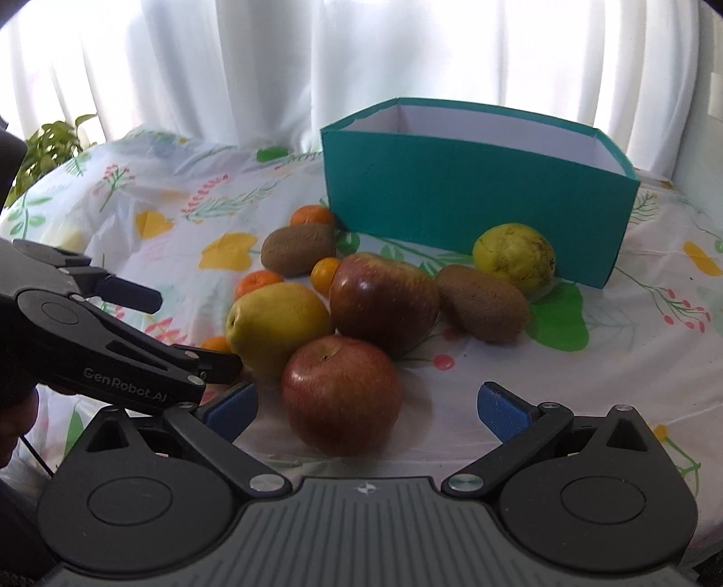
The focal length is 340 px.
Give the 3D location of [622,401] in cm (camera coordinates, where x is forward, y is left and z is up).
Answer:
(17.3, -17.4, -6.6)

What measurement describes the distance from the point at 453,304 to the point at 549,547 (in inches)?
7.70

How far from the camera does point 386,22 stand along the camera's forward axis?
376 millimetres

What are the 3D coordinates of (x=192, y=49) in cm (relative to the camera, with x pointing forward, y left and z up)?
(40.2, 30.2, 44.2)

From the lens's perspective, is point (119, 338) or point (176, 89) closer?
point (119, 338)

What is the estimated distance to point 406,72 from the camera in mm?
439

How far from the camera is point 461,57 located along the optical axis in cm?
40.6

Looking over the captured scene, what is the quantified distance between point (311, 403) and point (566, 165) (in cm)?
23.7

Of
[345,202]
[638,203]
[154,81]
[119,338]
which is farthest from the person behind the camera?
[154,81]

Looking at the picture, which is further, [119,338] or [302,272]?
[302,272]

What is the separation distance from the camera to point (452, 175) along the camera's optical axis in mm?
255

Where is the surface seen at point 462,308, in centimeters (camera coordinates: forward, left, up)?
(21.9, -6.4, -0.3)

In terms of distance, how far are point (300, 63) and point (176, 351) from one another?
0.508 meters

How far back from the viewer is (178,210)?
439mm

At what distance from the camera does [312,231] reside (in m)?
0.282

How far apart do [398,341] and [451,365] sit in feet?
0.151

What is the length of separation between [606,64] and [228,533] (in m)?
0.670

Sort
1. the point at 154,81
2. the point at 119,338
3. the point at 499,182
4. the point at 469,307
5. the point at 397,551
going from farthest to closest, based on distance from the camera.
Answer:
the point at 154,81, the point at 499,182, the point at 469,307, the point at 119,338, the point at 397,551

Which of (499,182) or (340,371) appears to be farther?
(499,182)

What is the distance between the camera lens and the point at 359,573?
0.116 ft

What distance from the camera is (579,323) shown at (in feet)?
0.749

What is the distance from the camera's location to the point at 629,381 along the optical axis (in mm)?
183

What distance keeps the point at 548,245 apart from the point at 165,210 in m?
0.494
